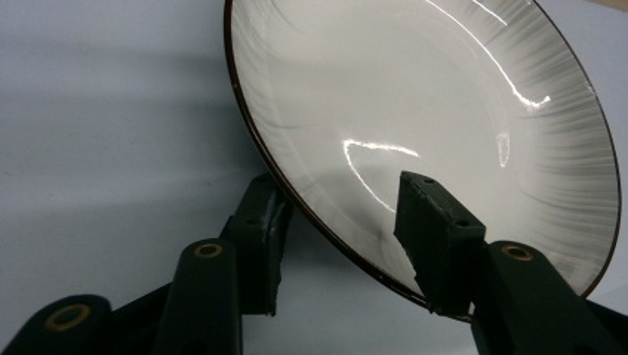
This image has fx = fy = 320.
- Camera-to-plate at pixel (413, 95) range? Tell me briefly.
- Maybe 16.3 cm.
- Kindly provide the distance between the spot at pixel (181, 59) and the plate at pixel (413, 95). Tell me briefly.
- It's about 10.9 cm.
- From the camera's point of view, is the spot at pixel (594, 148) more than 9 cm away?
- yes
- Let me know the depth of the spot at pixel (418, 123). Tell me briefly.
- About 15.9 cm.
- how about the spot at pixel (64, 332), is it farther than 7 cm from the camera
- no
- What depth would a depth sensor at the camera report for the spot at pixel (291, 92)? Tell me briefly.
- Maybe 13.2 cm.
- depth from camera for the spot at pixel (48, 169)
Tell me briefly.
- The spot at pixel (48, 169) sits about 9.7 cm away.
- Figure out the depth difference between the spot at pixel (507, 228) and the closer spot at pixel (181, 59)
Tell me briefly.
- Looks like 2.3 cm.
